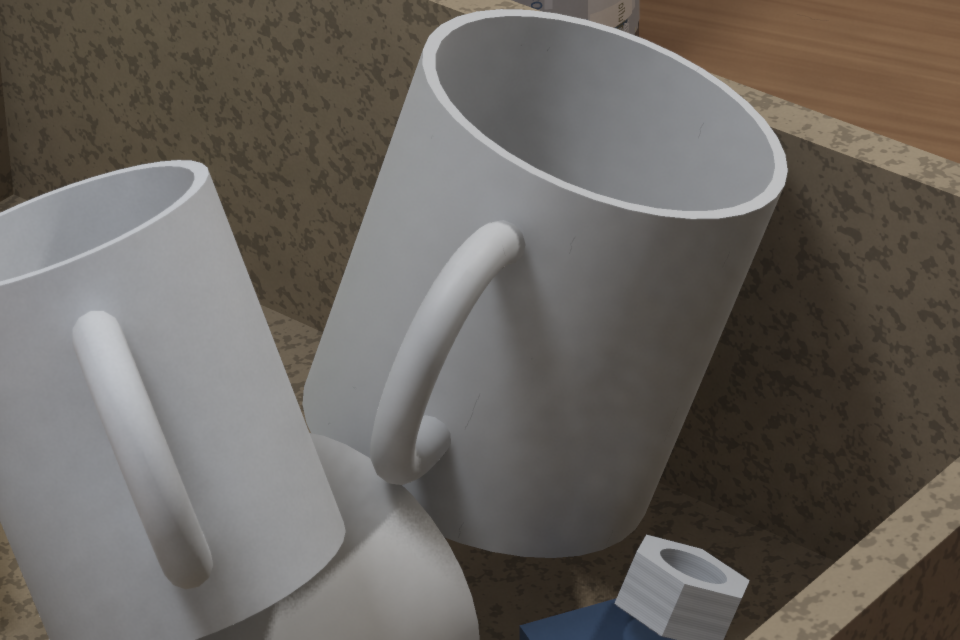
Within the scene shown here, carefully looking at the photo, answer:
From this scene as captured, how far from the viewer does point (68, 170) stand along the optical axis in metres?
0.996

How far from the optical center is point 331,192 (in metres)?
0.925

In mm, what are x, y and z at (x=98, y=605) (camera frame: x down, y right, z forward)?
(58, -77, 697)

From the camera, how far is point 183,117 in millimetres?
951

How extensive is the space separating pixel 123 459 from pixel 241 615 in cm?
6.2

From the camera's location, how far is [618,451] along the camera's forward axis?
2.569 ft

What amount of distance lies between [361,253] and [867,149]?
0.397 ft

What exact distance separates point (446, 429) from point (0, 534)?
6.17 inches

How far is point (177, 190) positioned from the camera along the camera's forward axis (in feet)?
2.371

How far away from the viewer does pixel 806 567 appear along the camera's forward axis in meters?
0.861

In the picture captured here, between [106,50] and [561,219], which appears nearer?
[561,219]

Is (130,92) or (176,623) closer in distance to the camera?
(176,623)

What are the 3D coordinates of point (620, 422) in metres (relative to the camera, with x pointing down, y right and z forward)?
(0.023, 0.032, 0.777)

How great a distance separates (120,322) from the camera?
67.8 centimetres

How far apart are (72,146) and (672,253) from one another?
28.8 centimetres

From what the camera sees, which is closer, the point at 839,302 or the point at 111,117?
the point at 839,302

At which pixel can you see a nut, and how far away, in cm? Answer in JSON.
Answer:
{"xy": [681, 591], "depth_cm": 76.4}

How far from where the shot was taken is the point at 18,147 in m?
1.006
